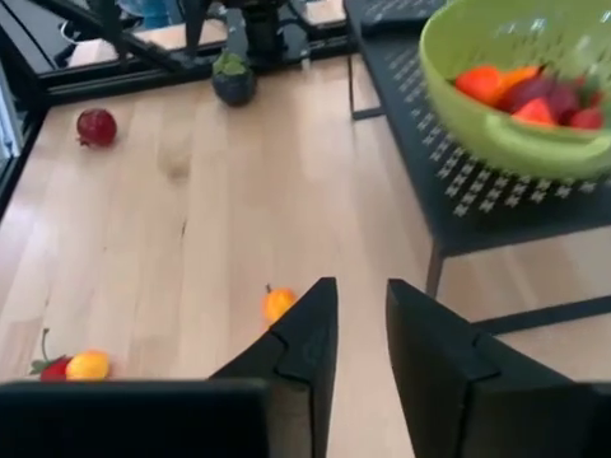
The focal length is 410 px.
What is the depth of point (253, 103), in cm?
58.5
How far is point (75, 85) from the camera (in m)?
0.63
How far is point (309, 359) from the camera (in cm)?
6.5
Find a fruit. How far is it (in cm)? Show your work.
Location: (94, 121)
Endpoints: (96, 108), (96, 145)
Size in the image = 145 - 108 = 37 px
True size: about 4.8 cm
Distance = focal length * true size / size in the image = 410 * 4.8 / 37 = 53.2 cm
